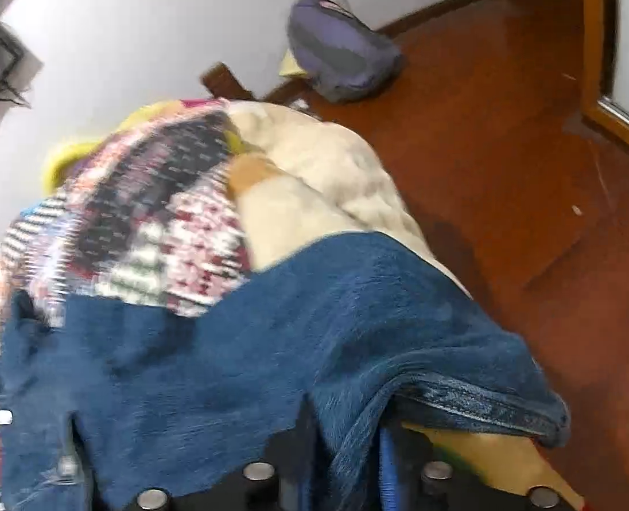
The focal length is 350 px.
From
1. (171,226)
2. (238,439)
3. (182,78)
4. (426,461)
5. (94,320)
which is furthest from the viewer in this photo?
(182,78)

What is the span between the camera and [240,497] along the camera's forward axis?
0.060 metres

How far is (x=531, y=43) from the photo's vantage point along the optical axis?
1.045 meters

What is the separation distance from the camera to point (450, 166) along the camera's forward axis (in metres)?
0.897

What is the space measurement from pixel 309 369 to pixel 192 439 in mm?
59

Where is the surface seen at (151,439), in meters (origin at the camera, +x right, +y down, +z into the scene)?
(-0.077, 0.080, 0.133)

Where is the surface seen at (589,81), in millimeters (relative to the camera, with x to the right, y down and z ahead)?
(700, -509, 644)

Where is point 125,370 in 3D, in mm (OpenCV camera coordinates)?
(-98, 55, 156)

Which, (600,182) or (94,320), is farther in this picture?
(600,182)

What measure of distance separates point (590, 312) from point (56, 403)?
839mm

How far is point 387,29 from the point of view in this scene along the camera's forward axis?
1386 mm

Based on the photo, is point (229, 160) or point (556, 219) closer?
point (229, 160)

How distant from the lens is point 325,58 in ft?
3.781

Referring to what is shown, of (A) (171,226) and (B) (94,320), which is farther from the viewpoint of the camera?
(A) (171,226)

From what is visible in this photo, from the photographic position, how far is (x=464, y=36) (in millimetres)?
1220

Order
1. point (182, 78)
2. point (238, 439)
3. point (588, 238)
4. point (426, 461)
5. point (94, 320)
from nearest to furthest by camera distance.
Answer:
1. point (426, 461)
2. point (238, 439)
3. point (94, 320)
4. point (588, 238)
5. point (182, 78)

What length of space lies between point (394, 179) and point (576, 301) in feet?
1.887

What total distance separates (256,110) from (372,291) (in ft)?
1.620

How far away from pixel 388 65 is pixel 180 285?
1.202 m

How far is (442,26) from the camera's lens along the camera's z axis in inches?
52.34

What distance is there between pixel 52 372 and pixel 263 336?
0.578ft

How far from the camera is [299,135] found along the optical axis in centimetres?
44.4

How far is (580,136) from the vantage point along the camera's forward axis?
75.6 centimetres
